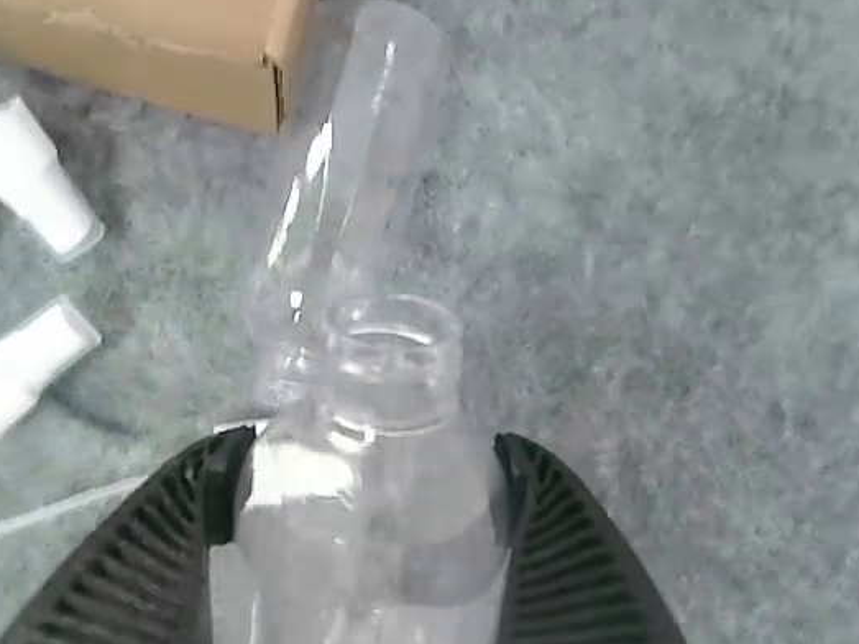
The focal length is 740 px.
- the bottle seen at (349, 165) length estimate (centimetres): 14
- the bottle seen at (349, 165) grip opening (centimetres): 4
